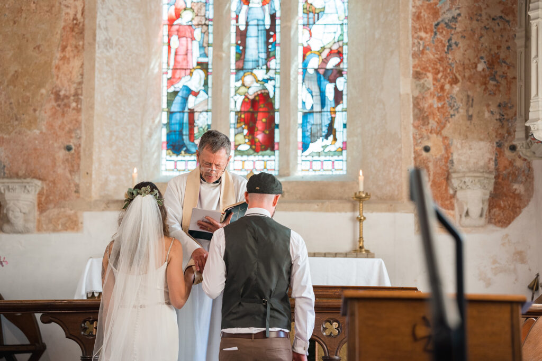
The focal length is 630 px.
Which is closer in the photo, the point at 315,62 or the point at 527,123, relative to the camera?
the point at 527,123

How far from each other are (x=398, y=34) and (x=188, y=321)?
189 inches

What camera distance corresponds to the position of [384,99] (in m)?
7.61

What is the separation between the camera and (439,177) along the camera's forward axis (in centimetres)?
712

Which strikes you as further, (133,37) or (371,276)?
(133,37)

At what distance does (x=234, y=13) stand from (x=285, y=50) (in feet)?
3.04

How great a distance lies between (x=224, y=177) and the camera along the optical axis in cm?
442

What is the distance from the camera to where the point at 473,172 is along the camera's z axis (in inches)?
274

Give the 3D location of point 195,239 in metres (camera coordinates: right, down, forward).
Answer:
(-0.49, 0.38, 4.12)

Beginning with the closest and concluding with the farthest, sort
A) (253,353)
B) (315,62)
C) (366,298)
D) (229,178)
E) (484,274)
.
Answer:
(366,298)
(253,353)
(229,178)
(484,274)
(315,62)

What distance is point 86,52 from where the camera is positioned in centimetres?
760

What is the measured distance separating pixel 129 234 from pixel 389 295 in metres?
1.71

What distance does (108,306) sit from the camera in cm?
344

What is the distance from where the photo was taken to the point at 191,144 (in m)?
8.30

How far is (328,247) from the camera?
720 centimetres

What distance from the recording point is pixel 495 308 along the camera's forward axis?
2.15m

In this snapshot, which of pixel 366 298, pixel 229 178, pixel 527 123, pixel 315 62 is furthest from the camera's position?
pixel 315 62

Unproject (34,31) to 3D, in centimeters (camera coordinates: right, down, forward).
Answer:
(-285, -180, 759)

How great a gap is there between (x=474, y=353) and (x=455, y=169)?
522 centimetres

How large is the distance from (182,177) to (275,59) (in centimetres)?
432

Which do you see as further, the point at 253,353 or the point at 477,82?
the point at 477,82

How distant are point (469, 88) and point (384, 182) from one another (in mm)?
1444

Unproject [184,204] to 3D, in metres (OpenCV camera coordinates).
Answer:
(-0.59, 0.17, 4.34)
